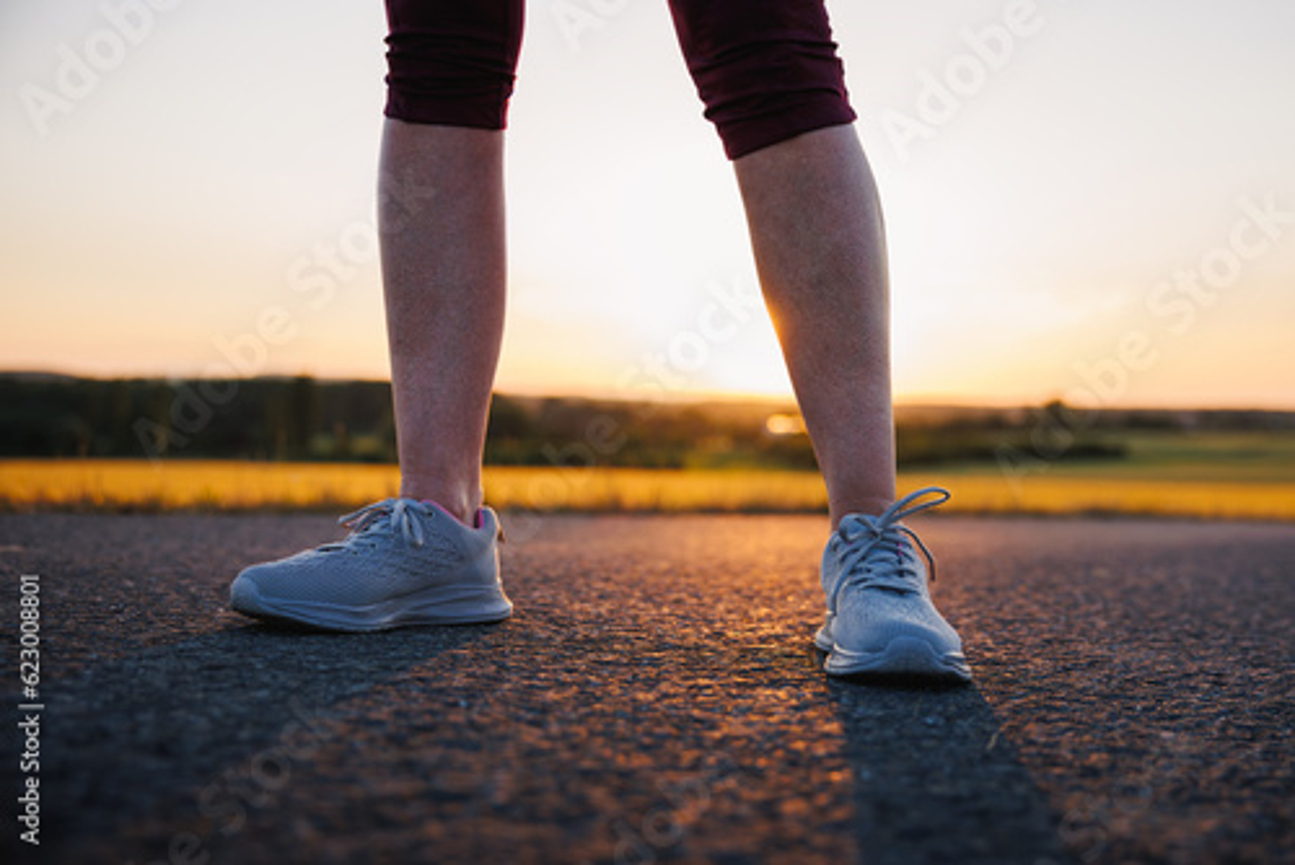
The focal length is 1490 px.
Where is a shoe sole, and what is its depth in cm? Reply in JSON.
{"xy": [376, 612], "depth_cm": 132.5}
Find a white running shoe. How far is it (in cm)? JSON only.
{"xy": [384, 573], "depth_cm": 133.2}
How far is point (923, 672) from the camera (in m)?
1.177
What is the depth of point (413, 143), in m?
1.426
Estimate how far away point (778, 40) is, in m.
1.317
